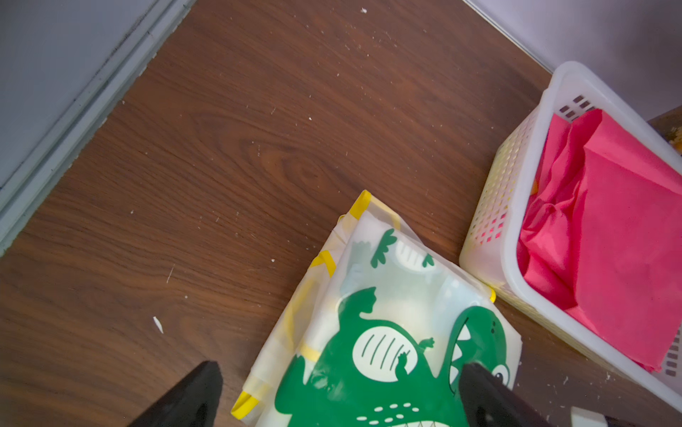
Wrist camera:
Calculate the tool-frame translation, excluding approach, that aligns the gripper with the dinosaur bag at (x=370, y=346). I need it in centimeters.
right 2.0 and down 5.4
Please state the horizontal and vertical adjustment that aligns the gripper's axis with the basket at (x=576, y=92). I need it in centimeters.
right 26.9 and up 9.7
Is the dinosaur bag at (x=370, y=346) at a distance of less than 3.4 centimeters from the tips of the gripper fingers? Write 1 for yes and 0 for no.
0
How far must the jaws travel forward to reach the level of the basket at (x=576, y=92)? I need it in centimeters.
24.9
